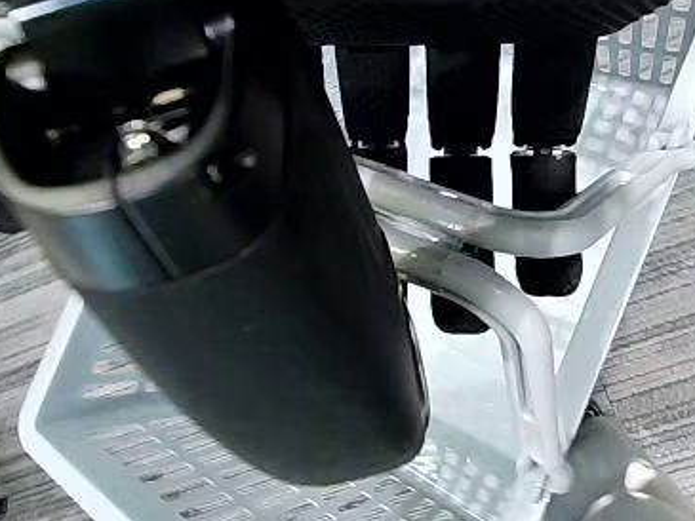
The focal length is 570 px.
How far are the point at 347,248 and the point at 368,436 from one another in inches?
1.23

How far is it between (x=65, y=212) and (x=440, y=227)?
6.0 cm

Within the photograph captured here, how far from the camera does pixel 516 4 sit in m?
0.068

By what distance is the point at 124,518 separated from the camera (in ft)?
1.030

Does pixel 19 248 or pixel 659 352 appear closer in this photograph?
pixel 659 352

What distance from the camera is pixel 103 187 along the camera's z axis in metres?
0.057

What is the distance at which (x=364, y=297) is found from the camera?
0.073 meters

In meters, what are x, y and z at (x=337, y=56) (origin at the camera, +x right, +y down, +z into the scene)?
(-0.002, -0.035, 0.096)

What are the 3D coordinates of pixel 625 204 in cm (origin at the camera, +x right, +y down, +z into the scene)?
(6.0, -1.2, 11.8)

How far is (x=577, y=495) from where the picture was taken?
22.8 centimetres

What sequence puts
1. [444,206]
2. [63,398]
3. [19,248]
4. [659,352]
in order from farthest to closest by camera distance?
[19,248] > [659,352] > [63,398] > [444,206]

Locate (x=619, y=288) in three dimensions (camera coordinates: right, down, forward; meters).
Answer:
(0.113, 0.011, 0.228)

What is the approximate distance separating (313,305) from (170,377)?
0.065ft

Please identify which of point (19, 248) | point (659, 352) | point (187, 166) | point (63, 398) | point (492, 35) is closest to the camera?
point (187, 166)

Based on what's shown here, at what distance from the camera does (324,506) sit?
14.39 inches

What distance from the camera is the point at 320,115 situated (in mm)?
64

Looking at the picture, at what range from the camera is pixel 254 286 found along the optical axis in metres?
0.063

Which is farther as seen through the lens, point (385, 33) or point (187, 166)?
point (385, 33)

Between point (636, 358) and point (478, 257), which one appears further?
point (636, 358)

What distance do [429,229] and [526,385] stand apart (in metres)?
0.048

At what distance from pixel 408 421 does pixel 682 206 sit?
565 millimetres

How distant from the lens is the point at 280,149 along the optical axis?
0.192 ft
